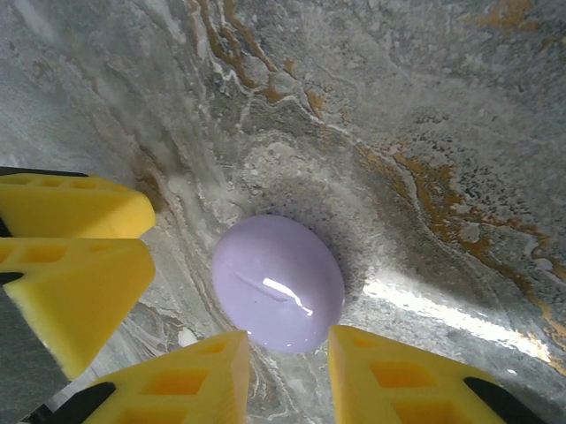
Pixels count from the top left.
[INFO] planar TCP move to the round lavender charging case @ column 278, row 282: 0 centimetres left, 1 centimetre up
